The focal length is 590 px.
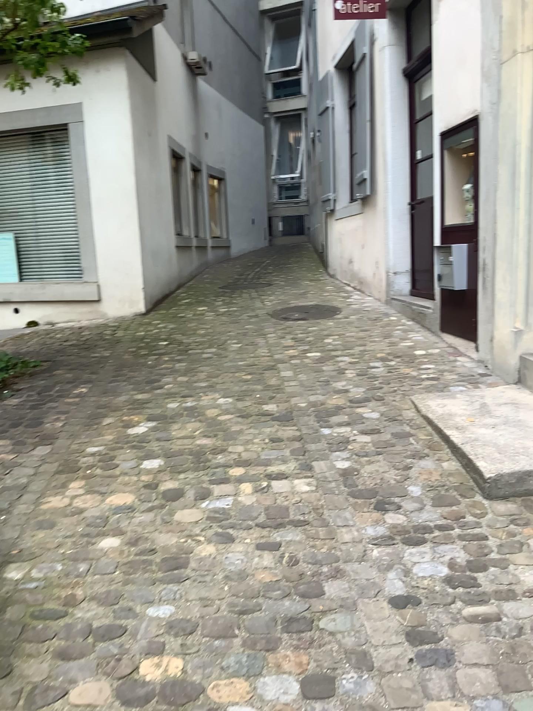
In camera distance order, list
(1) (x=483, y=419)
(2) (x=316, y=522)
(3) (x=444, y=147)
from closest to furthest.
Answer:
(2) (x=316, y=522) → (1) (x=483, y=419) → (3) (x=444, y=147)

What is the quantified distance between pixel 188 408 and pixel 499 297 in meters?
2.10

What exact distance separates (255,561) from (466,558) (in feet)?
2.48

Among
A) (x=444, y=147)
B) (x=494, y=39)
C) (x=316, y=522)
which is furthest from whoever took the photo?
(x=444, y=147)

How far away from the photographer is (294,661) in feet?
5.66

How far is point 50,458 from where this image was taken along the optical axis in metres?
3.03

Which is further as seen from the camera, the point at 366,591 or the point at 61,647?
the point at 366,591

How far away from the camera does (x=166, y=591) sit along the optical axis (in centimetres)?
200

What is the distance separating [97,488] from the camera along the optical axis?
268 centimetres

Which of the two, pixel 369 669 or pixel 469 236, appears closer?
pixel 369 669

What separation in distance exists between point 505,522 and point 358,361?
208cm

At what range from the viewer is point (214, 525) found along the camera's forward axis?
237cm

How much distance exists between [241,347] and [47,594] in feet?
9.89

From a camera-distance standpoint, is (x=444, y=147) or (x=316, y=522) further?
(x=444, y=147)

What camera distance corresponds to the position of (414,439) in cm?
301

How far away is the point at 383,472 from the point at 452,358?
1.70 meters

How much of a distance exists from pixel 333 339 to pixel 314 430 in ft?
5.98

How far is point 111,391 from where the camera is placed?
13.0 ft

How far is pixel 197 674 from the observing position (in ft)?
5.51

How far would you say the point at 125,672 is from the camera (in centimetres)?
170

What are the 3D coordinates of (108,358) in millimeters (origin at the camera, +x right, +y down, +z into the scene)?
(-1251, 84, 4723)

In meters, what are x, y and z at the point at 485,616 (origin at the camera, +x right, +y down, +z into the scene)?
(0.69, 0.85, 1.87)

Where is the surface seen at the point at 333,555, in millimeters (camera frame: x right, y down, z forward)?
(248, 760, 2170)
